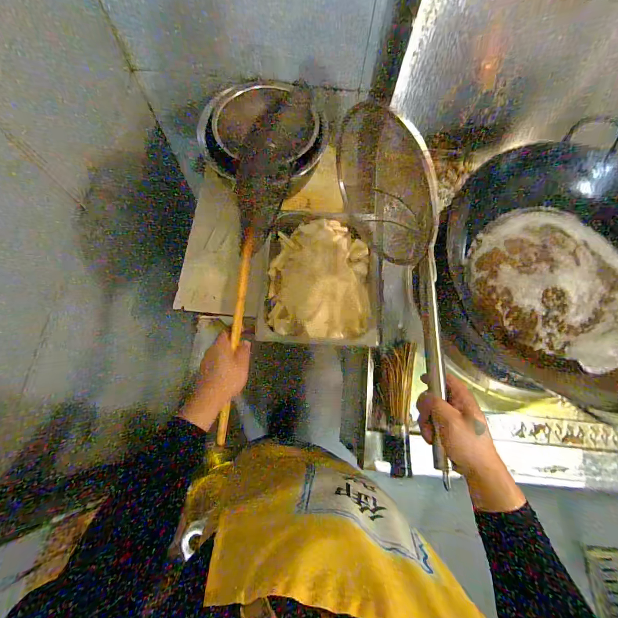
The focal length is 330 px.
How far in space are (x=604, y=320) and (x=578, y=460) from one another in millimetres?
301

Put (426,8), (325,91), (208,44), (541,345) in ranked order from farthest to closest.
(325,91) → (208,44) → (541,345) → (426,8)

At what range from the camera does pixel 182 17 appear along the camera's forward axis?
2.399 feet

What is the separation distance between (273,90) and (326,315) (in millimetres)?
606

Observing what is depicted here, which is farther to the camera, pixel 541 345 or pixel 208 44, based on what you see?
pixel 208 44

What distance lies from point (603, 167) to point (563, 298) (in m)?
0.31

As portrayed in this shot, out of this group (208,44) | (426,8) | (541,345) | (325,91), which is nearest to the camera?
(426,8)

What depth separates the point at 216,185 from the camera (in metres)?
0.90

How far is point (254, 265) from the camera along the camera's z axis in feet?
2.51

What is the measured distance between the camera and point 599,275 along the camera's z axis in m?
0.74

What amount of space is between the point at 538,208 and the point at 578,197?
97 millimetres

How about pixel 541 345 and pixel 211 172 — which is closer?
pixel 541 345

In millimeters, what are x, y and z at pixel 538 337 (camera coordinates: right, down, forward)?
(476, 60, 686)

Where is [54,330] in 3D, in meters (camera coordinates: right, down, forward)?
(-0.311, 0.027, 0.405)

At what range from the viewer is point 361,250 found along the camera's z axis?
80.7 cm

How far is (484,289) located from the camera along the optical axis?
714mm

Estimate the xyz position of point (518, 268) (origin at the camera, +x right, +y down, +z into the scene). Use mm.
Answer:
(464, -89, 732)

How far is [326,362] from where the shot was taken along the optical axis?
2.511 feet

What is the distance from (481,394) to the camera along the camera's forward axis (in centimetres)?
76.5

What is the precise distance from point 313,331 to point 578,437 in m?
0.65

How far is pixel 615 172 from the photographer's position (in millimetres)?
725

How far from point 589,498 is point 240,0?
4.295ft

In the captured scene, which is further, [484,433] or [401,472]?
[401,472]
